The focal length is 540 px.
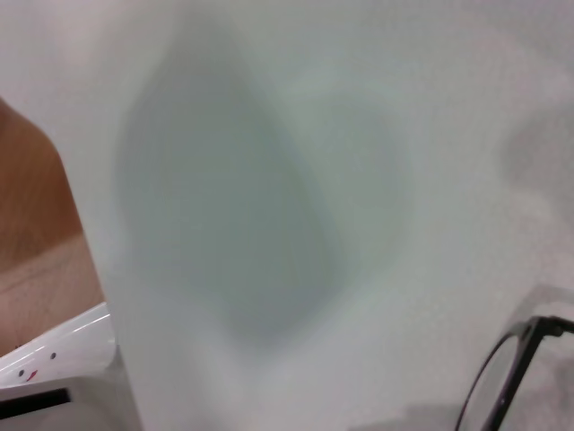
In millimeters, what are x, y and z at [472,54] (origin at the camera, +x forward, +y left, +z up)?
(234, -77, 70)

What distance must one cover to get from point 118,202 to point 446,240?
151 millimetres

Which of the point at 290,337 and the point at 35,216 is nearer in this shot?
the point at 290,337

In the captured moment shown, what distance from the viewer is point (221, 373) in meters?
0.239

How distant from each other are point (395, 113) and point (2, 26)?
20.7cm

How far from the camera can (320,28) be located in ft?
0.818

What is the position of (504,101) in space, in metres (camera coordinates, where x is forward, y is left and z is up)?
(0.229, -0.088, 0.049)

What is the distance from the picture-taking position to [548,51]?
22.8 centimetres

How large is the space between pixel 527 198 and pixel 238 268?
12.6cm

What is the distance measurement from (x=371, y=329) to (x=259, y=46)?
13.8cm

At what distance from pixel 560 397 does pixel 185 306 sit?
0.158 meters

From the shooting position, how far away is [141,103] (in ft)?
0.858

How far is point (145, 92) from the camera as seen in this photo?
262 mm

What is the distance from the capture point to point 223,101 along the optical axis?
253 mm

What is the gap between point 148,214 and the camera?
255mm

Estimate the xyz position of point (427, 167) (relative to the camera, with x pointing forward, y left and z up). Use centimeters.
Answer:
(23.2, -5.7, 2.1)

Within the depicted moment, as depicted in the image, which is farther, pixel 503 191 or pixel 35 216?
pixel 35 216

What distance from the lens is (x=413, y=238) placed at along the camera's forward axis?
0.753 feet

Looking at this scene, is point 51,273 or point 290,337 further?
point 51,273

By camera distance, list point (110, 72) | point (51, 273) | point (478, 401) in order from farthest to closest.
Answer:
point (51, 273) > point (110, 72) > point (478, 401)

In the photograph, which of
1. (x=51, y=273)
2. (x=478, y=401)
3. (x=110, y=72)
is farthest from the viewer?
(x=51, y=273)

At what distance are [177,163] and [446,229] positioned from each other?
125 mm

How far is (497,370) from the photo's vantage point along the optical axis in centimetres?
21.7
